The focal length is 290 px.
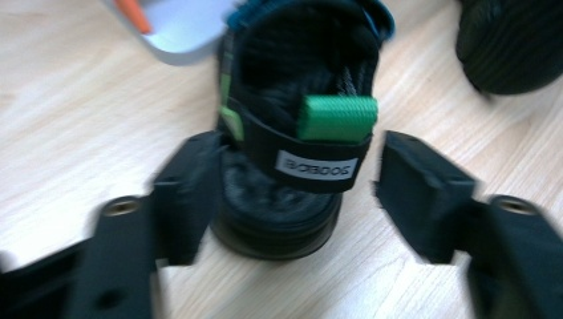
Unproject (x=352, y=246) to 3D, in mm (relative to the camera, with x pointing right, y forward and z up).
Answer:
(38, 154, -46)

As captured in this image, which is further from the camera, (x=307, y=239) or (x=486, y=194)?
(x=486, y=194)

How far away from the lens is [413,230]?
0.08 metres

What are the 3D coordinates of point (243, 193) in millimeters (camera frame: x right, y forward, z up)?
(-17, 131, -15)

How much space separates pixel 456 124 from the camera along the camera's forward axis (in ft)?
0.65

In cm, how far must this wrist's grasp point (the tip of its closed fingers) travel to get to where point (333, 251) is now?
7.3

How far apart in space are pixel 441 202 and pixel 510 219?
0.045 feet

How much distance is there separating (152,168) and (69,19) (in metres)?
0.15

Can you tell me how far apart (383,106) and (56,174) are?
204 mm

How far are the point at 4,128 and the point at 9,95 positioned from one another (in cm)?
2.5

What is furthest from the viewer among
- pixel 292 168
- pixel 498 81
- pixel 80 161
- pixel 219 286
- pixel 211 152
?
pixel 498 81

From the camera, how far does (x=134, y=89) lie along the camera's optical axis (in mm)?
188

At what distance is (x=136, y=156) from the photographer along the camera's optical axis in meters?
0.17

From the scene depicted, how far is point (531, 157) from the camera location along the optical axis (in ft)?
0.62

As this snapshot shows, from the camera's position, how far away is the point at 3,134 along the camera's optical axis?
166mm

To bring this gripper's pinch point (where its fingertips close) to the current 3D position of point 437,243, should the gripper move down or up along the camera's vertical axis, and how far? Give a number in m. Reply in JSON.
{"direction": "down", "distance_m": 0.027}

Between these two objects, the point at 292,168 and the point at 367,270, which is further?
the point at 367,270

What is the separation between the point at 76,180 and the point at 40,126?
4.5 centimetres

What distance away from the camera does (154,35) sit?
0.647ft

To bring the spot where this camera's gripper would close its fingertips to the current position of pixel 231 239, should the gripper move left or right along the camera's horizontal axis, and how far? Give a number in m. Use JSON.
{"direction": "left", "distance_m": 0.029}

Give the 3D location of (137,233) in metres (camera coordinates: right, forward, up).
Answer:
(-0.031, 0.062, -0.016)

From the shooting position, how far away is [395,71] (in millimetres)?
215

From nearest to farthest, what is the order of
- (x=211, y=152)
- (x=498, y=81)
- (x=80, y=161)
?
(x=211, y=152) < (x=80, y=161) < (x=498, y=81)

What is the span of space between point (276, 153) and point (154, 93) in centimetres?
12.2

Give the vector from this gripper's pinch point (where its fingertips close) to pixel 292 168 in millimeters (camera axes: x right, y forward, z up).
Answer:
(-1, 0, -8)

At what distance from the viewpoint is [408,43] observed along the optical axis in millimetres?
230

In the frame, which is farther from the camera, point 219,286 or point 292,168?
point 219,286
